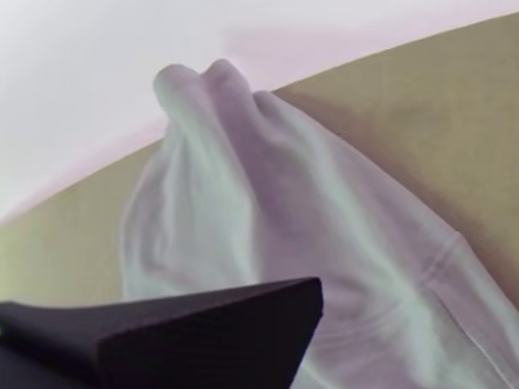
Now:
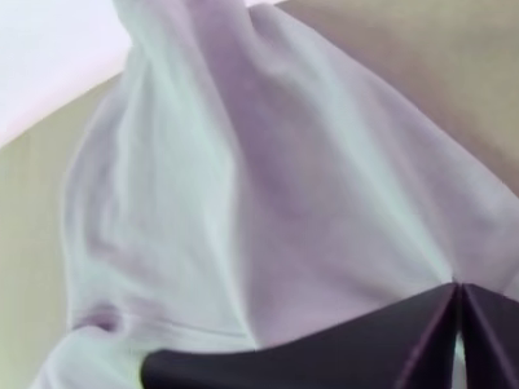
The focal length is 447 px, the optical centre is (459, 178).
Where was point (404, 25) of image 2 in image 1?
[358, 104]
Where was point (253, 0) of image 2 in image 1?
[255, 88]
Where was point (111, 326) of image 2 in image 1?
hidden
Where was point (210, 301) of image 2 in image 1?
hidden
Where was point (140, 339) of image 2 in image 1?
hidden
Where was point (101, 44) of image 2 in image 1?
[141, 117]
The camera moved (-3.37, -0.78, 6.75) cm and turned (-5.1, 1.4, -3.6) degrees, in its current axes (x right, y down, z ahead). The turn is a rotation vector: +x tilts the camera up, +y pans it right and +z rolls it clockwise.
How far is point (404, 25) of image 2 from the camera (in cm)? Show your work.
Match in image 1: (358, 104)
Lens distortion: too large to triangulate
Depth ≈ 14.4 cm
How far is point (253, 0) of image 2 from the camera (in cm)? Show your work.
Match in image 1: (255, 88)
Lens distortion: too large to triangulate
Depth ≈ 16.1 cm
